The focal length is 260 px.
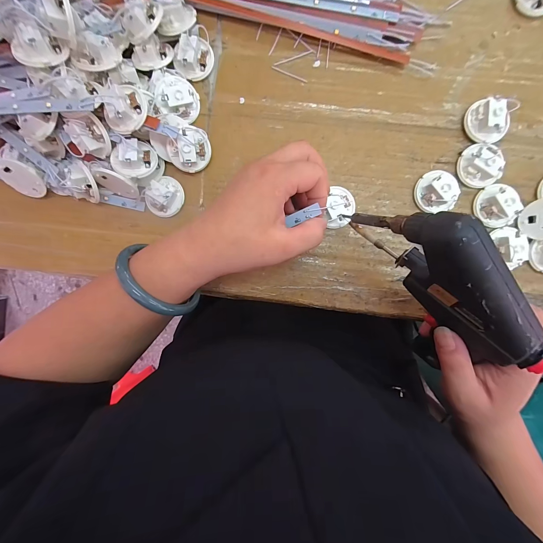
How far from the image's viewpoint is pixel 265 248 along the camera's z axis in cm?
17.8

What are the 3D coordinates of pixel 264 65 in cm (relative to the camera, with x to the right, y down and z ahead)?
(-0.7, -19.4, 24.1)

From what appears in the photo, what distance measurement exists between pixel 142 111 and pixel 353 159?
189 millimetres

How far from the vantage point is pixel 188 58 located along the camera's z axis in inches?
9.10

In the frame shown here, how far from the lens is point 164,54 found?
233 mm

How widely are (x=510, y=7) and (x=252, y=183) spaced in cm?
28.9

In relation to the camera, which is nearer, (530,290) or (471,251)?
(471,251)

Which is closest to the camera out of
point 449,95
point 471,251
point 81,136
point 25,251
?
point 471,251

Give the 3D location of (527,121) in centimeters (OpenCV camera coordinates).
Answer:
(23.2, -13.5, 23.2)

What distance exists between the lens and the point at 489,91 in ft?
0.769

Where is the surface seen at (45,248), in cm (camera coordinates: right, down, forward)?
(-23.3, -2.4, 26.5)

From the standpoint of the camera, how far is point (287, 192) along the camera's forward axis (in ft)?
0.604

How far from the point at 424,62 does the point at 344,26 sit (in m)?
0.080

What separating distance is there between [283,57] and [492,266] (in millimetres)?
247

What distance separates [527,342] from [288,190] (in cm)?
17.0

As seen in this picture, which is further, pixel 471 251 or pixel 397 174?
pixel 397 174

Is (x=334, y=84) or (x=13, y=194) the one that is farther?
(x=13, y=194)

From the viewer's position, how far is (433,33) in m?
0.232

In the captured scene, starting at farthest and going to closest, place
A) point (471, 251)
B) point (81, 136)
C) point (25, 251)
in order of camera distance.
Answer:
1. point (25, 251)
2. point (81, 136)
3. point (471, 251)

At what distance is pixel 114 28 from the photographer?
0.215 metres

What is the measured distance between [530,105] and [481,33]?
0.255 ft

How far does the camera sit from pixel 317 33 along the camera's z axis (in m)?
0.234

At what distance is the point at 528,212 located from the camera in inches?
9.15
